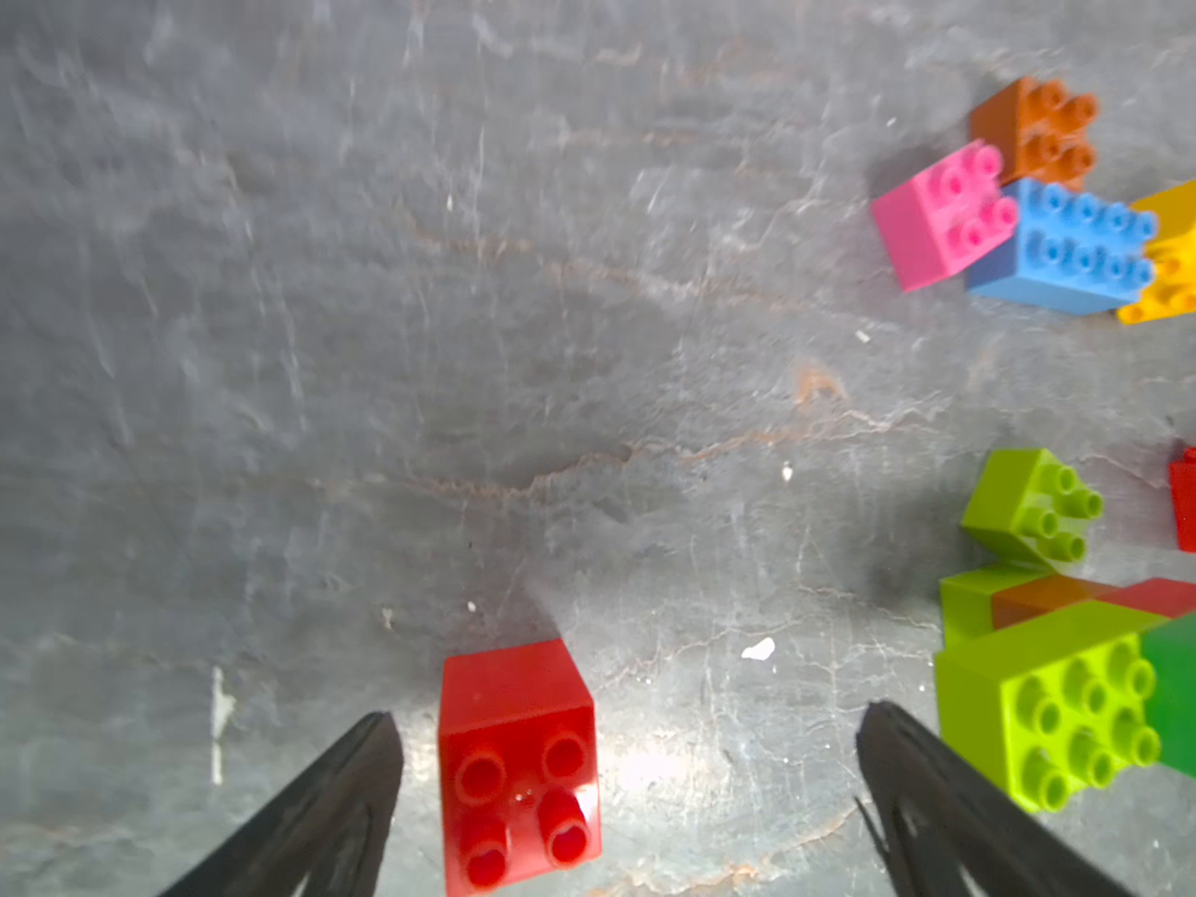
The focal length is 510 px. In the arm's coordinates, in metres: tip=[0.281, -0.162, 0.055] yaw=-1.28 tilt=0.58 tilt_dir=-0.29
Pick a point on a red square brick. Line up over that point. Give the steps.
Red square brick: pixel (521, 765)
Spot straight below the gripper: (591, 685)
Gap right in the picture ≈ -0.016 m
Gap up in the picture ≈ -0.010 m
Picture right, in the arm's axes = (cos(yaw), sin(yaw)) = (cos(-1.28), sin(-1.28)) = (0.287, -0.958)
Picture up, in the arm's axes = (-sin(yaw), cos(yaw)) = (0.958, 0.287)
Move = gap right × picture right + gap up × picture up = -0.016 × (0.287, -0.958) + (-0.010) × (0.958, 0.287) = (-0.014, 0.012) m
Target = tip + move = (0.281, -0.162) + (-0.014, 0.012) = (0.267, -0.150) m
Length of the move = √((-0.014)² + 0.012²) = 0.018 m
Lined up to begin with (within 0.02 m)? 0.018 < 0.02, so yes
